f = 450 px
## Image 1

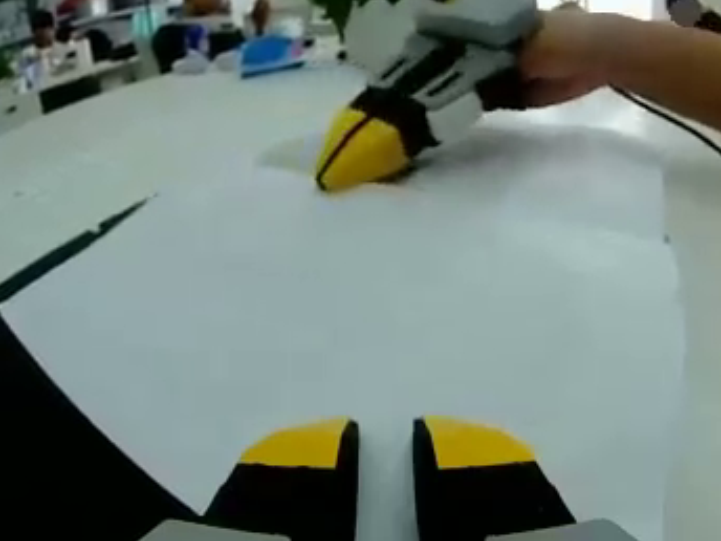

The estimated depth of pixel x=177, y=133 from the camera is 17.6 inches.
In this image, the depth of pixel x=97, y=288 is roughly 7.8 inches.
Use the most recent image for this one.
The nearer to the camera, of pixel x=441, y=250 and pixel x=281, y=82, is pixel x=441, y=250.
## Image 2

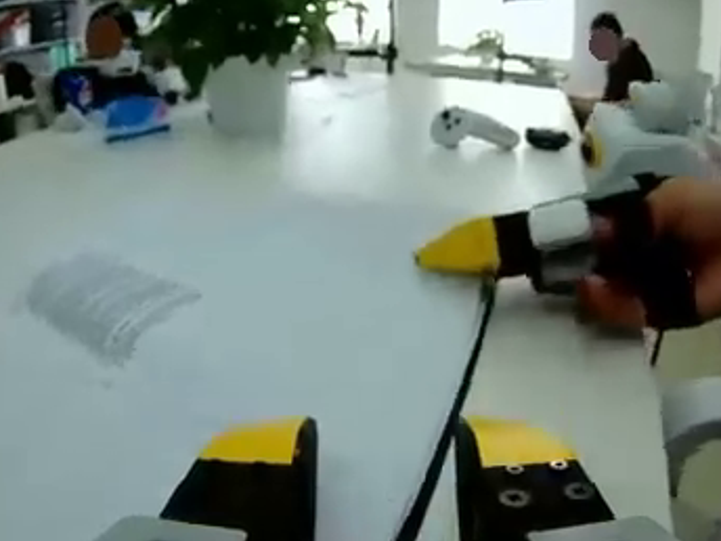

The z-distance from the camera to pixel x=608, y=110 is 9.2 inches.
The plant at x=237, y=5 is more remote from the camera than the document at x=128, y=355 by 14.0 inches.
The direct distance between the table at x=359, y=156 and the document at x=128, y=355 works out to 16.7 inches.
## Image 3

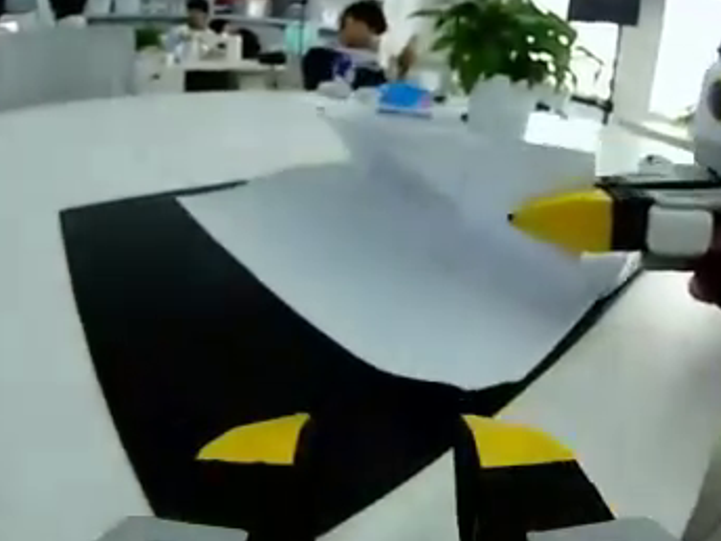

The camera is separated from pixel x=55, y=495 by 4.3 inches.
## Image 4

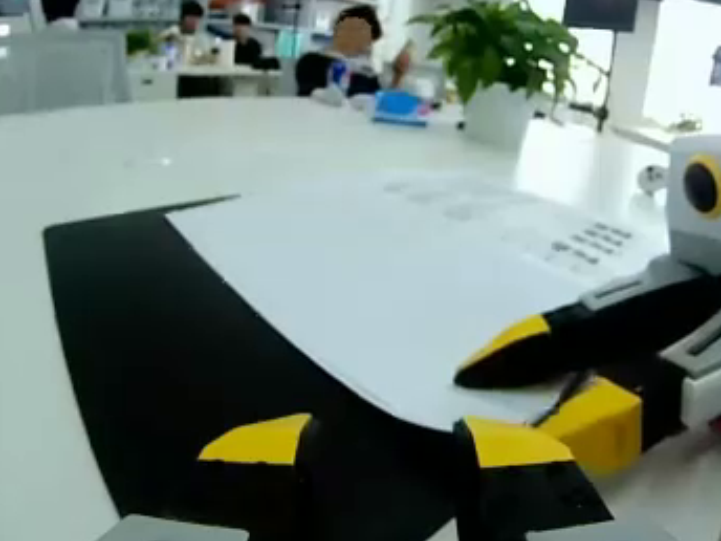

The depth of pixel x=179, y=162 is 18.7 inches.
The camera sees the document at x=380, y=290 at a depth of 10.5 inches.
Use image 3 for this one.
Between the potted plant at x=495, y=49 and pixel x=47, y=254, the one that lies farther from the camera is the potted plant at x=495, y=49.
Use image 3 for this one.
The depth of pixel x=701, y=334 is 9.3 inches.
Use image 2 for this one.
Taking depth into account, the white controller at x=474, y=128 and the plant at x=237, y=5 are 15.7 inches apart.
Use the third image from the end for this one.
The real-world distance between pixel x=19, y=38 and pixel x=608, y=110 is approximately 201.8 inches.
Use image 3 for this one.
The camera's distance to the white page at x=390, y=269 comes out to 11.0 inches.
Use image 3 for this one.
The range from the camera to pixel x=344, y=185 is 16.6 inches.
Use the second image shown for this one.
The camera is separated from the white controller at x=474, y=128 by 23.7 inches.
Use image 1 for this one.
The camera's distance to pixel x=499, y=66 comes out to 9.0 inches.
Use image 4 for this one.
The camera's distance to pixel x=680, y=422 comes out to 4.4 inches.
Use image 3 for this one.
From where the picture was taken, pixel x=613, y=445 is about 6.1 inches away.
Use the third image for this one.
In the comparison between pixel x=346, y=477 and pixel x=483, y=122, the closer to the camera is pixel x=346, y=477.
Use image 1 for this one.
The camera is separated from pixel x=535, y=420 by 4.9 inches.
